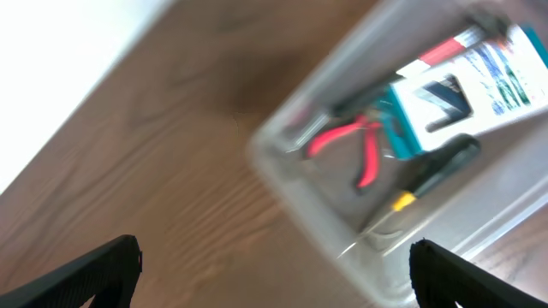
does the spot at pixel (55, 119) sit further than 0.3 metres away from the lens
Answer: Yep
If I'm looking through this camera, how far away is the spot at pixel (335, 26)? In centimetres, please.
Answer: ~35.6 centimetres
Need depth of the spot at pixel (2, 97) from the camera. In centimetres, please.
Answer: ~36.2 centimetres
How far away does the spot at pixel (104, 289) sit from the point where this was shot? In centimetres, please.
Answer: ~8.0 centimetres
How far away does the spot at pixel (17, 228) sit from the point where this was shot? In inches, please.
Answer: ~19.2 inches
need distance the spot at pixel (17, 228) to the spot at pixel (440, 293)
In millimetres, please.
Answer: ~656 millimetres
